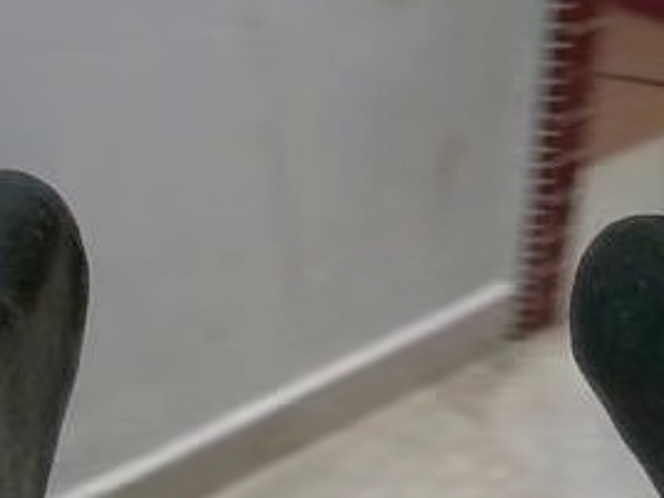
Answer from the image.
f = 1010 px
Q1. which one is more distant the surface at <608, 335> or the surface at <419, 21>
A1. surface at <419, 21>

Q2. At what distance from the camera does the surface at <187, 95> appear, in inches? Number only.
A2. 31.4

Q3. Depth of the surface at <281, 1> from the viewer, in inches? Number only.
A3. 31.5

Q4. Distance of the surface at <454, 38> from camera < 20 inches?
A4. No

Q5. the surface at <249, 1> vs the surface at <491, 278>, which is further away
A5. surface at <491, 278>

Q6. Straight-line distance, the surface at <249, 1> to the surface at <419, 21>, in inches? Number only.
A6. 6.4

